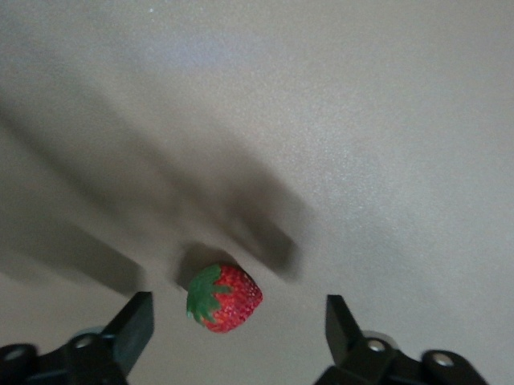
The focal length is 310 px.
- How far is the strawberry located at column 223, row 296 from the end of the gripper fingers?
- Something like 1.2 inches.
